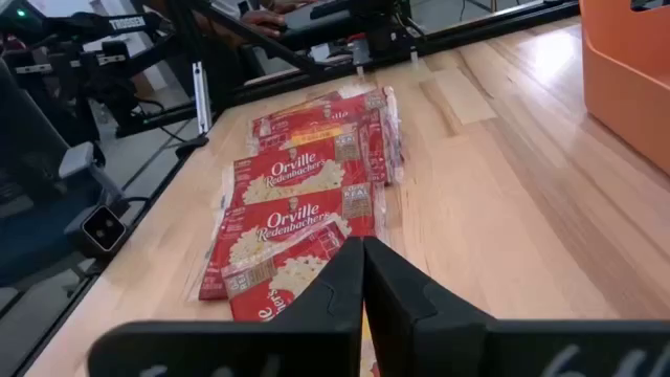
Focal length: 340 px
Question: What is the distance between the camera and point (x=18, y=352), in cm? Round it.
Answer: 31 cm

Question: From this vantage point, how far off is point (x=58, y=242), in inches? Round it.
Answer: 43 in

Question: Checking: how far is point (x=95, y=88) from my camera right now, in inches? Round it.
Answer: 28 in

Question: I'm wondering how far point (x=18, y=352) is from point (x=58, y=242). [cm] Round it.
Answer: 101 cm

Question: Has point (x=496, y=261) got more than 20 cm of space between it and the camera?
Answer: yep

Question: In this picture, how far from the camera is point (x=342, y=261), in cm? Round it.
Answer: 8 cm

